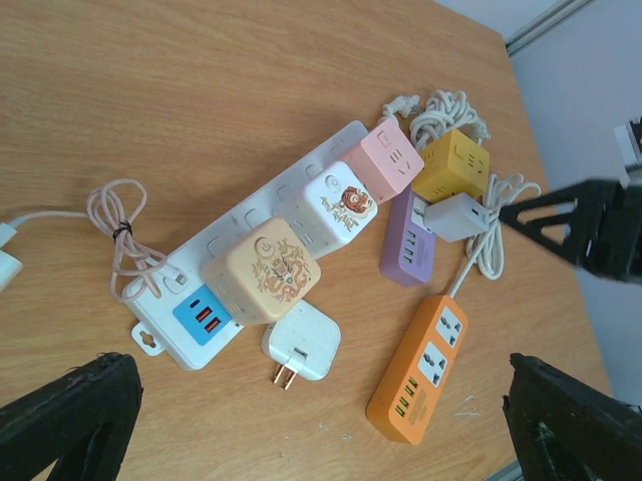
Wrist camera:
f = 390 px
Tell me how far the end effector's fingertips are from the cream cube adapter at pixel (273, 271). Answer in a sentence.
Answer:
The separation between the fingertips and the cream cube adapter at pixel (273, 271) measures 6.6 inches.
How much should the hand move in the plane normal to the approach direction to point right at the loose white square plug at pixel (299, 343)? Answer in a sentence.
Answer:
To center the loose white square plug at pixel (299, 343) on the tool axis, the gripper moves 0.8 inches left and 6.2 inches down.
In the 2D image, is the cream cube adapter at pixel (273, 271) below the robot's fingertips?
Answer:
No.
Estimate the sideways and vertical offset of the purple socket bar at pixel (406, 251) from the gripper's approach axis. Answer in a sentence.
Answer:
Aligning the claw with the purple socket bar at pixel (406, 251) in the gripper frame takes 3.6 inches right and 5.0 inches down.
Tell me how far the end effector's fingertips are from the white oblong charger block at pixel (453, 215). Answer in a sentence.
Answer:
The separation between the fingertips and the white oblong charger block at pixel (453, 215) measures 14.1 inches.
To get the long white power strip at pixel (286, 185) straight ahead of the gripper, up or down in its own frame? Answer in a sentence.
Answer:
In the tool frame, the vertical direction toward the long white power strip at pixel (286, 185) is down.
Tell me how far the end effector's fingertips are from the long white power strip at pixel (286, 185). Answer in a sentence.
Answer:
The separation between the fingertips and the long white power strip at pixel (286, 185) measures 10.9 inches.
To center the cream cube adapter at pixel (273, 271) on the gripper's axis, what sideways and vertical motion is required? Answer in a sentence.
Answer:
The alignment correction needed for the cream cube adapter at pixel (273, 271) in the gripper's frame is 1.3 inches left and 2.4 inches down.
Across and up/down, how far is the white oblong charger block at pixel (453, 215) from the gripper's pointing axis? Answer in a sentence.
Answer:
To line the gripper up with the white oblong charger block at pixel (453, 215) in its own frame, it should move 5.5 inches right and 3.5 inches down.
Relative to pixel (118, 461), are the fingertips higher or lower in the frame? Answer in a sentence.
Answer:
The fingertips are higher in the frame.
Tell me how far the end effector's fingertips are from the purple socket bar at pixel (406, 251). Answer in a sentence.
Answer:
The separation between the fingertips and the purple socket bar at pixel (406, 251) measures 13.5 inches.
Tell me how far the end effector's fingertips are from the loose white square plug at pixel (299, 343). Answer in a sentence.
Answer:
The separation between the fingertips and the loose white square plug at pixel (299, 343) measures 9.8 inches.
